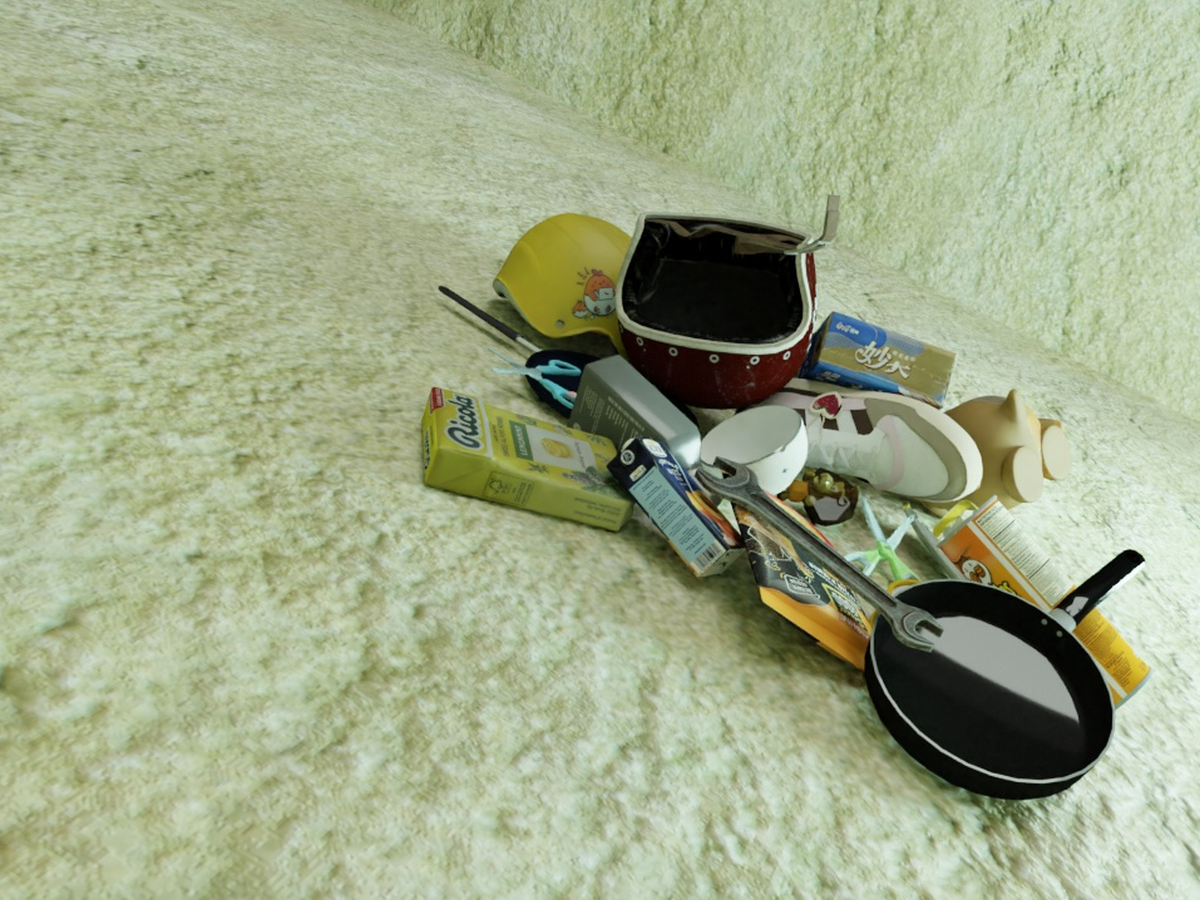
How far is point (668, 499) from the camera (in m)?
0.975
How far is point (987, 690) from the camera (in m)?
0.951
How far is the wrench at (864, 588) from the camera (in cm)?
96.6
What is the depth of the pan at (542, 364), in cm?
127.2
